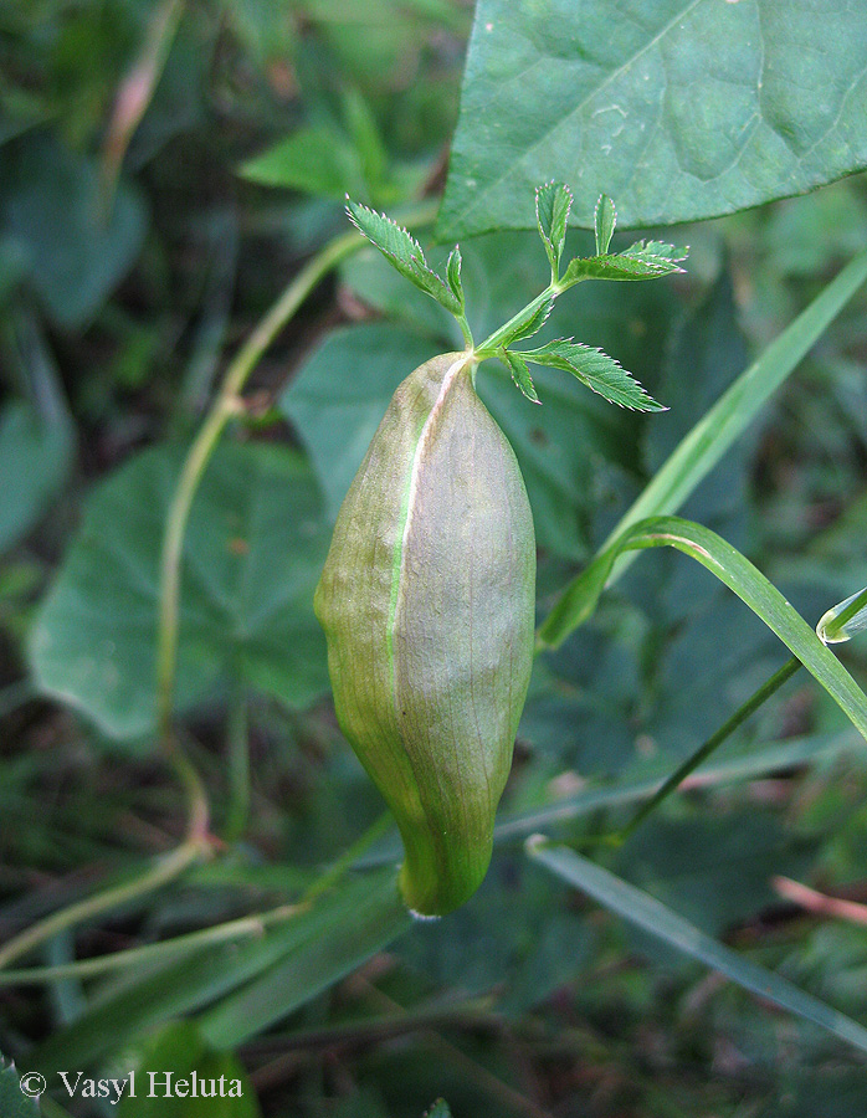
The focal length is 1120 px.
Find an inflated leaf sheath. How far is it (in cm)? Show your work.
Location: (435, 621)
Endpoints: (435, 358), (435, 909)
Span in the image = 909 − 358 = 551 px
Actual span ≈ 5.4 cm
Distance = focal length × actual span ÷ span in the image = 1120 × 5.4 ÷ 551 = 11.0 cm
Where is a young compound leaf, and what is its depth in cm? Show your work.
Location: (594, 373)
Endpoints: (511, 354), (667, 409)
Span in the image = √((667 − 511)² + (409 − 354)²) = 165 px
Actual span ≈ 1.7 cm
Distance = focal length × actual span ÷ span in the image = 1120 × 1.7 ÷ 165 = 11.5 cm
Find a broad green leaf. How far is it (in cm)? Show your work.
Location: (232, 969)
Endpoints: (27, 1062), (400, 906)
Span in the image = √((400 − 27)² + (1062 − 906)²) = 404 px
Actual span ≈ 5.8 cm
Distance = focal length × actual span ÷ span in the image = 1120 × 5.8 ÷ 404 = 16.1 cm
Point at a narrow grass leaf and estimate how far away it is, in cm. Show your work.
Location: (653, 781)
Endpoints: (359, 863), (858, 737)
Span in the image = √((858 − 359)² + (863 − 737)²) = 515 px
Actual span ≈ 8.0 cm
Distance = focal length × actual span ÷ span in the image = 1120 × 8.0 ÷ 515 = 17.4 cm
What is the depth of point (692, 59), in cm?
13.5
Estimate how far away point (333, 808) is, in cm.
22.8
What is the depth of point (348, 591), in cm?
11.0
